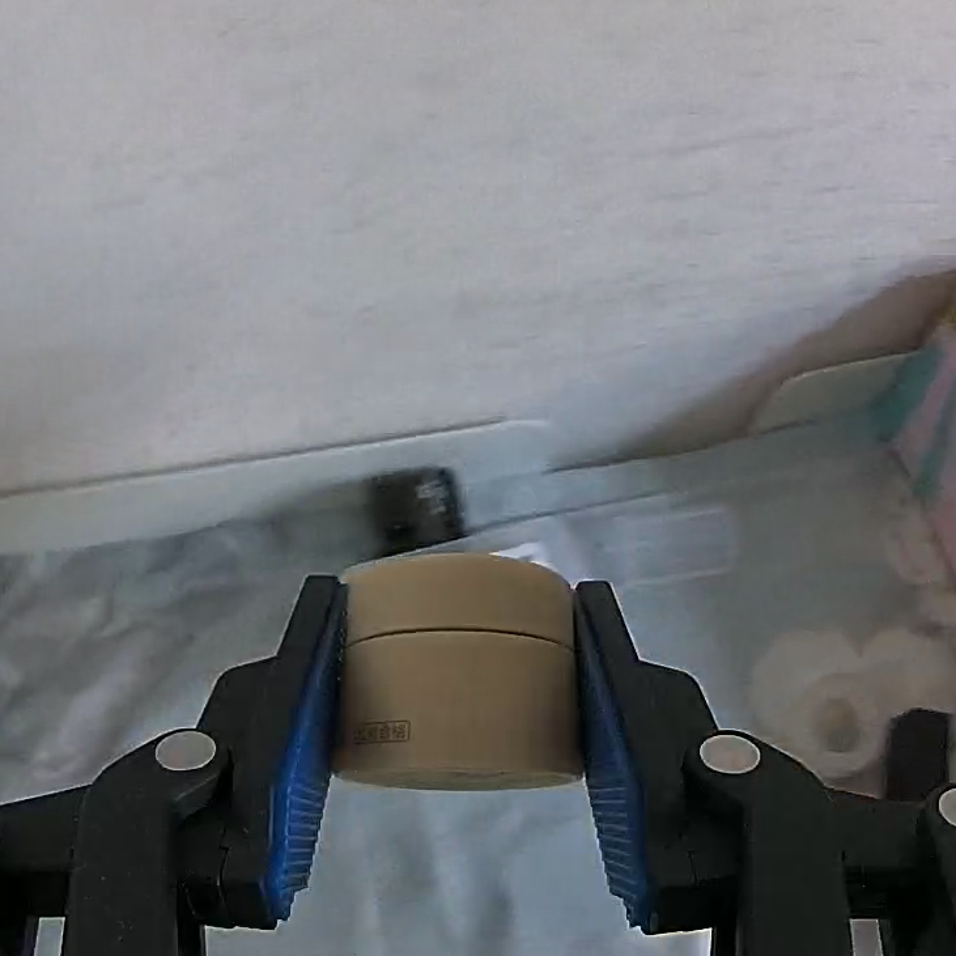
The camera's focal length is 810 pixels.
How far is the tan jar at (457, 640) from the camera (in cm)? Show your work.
True size ≈ 3.1 cm
Endpoints: (457, 553), (457, 790)
Apparent size = 790 - 553 = 237 px
Depth = focal length * true size / apparent size = 810 * 3.1 / 237 = 10.6 cm
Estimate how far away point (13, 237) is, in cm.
17.2
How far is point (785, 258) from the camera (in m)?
0.265
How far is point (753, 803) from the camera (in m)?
0.069
